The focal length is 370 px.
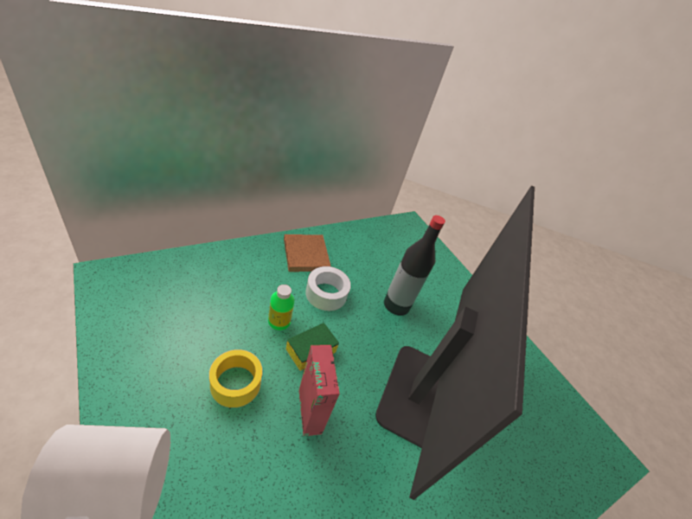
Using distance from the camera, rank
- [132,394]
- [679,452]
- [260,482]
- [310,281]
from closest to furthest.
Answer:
[260,482]
[132,394]
[310,281]
[679,452]

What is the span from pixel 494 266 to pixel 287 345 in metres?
0.467

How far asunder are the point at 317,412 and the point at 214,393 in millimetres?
211

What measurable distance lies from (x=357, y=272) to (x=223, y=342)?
0.421 metres

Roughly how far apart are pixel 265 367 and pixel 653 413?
2264 mm

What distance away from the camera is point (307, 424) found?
686mm

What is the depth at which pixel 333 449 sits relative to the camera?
0.721 meters

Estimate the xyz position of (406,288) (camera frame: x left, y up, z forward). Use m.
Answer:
(-0.151, -0.072, 0.924)

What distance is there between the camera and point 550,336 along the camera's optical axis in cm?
225.1

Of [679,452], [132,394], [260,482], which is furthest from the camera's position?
[679,452]

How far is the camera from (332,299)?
928 mm

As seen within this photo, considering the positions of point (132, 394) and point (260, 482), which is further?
point (132, 394)

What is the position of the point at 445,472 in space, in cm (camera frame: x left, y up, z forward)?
(-13.0, -27.7, 48.6)

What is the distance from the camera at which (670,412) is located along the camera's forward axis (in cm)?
204.0

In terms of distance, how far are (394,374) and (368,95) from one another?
2.546 ft

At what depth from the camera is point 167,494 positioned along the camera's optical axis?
2.016 ft

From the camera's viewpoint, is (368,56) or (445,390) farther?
(368,56)

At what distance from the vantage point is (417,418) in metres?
0.792

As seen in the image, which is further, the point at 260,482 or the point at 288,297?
the point at 288,297

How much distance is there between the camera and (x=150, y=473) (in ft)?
0.686

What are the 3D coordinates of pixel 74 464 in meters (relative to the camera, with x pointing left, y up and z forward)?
(0.144, -0.109, 0.198)

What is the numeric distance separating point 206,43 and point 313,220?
655 mm

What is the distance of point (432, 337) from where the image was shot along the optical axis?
3.180 feet
